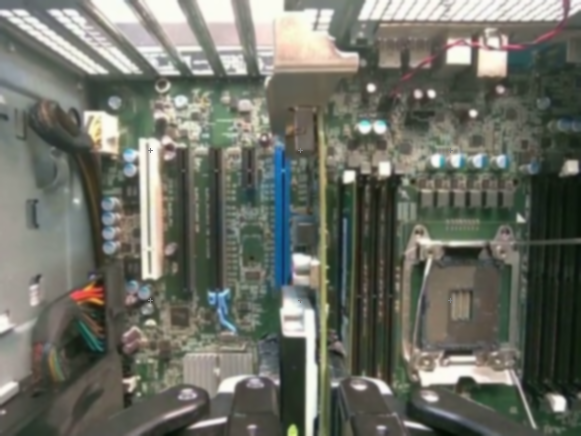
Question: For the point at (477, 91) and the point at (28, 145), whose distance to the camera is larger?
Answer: point at (477, 91)

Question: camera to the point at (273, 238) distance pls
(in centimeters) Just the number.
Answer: 25.7

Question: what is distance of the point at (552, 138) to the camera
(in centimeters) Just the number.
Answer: 26.0

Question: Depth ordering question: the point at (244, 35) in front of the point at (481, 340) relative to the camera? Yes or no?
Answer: yes

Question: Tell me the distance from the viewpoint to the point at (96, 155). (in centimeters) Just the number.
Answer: 24.2

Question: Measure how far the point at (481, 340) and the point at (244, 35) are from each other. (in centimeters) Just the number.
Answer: 23.3

